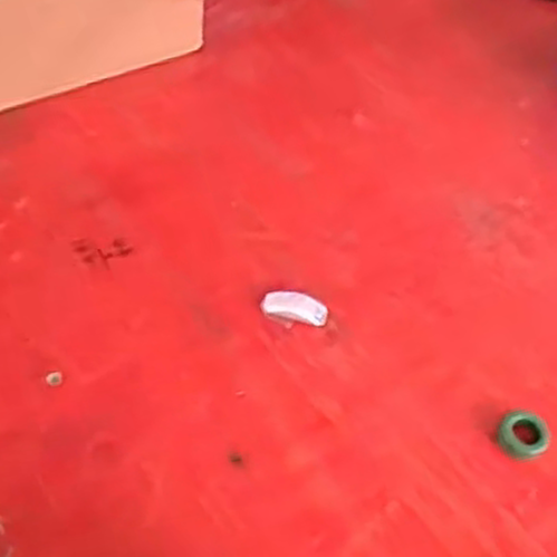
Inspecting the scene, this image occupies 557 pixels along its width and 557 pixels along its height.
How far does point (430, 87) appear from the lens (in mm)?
771

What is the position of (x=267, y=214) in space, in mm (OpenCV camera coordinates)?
(-9, -48, 656)

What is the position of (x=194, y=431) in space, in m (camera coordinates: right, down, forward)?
(-0.054, 0.097, 0.543)

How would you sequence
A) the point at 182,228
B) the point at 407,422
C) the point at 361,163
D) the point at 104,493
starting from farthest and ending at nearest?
the point at 361,163 → the point at 182,228 → the point at 407,422 → the point at 104,493

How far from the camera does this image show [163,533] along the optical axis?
0.502m

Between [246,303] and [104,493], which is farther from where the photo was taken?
[246,303]

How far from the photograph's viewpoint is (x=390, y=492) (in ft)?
1.739

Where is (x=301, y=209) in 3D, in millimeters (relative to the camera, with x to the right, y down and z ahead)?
(18, -53, 664)

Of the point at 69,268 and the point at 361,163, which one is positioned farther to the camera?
the point at 361,163

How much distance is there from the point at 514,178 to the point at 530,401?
0.698ft

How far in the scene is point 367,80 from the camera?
2.505 feet

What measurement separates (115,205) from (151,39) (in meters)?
0.165

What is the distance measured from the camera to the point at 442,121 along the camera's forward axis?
0.751 metres

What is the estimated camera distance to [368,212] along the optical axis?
0.674 meters

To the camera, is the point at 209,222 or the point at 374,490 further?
the point at 209,222

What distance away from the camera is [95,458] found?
52.5 centimetres

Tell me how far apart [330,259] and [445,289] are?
0.087 metres

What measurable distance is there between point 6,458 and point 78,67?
13.29 inches

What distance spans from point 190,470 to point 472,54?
1.592 ft

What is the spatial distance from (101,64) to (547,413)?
44.4 centimetres

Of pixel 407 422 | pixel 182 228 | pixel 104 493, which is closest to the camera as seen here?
pixel 104 493

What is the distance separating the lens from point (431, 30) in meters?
0.813

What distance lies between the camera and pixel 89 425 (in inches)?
21.24
